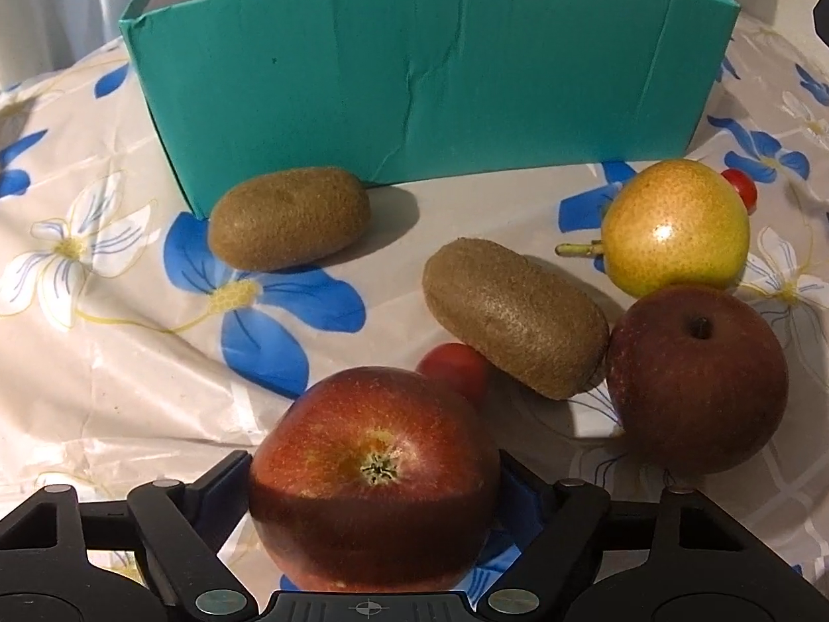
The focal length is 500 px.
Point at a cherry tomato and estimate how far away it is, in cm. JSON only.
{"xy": [455, 367], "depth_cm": 15.5}
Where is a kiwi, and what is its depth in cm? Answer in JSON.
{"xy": [517, 324], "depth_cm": 14.6}
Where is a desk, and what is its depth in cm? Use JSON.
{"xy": [99, 365], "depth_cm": 18.4}
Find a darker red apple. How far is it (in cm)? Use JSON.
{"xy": [696, 378], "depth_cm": 12.1}
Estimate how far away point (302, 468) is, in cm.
10.6
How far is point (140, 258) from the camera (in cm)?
21.6
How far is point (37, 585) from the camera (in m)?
0.056
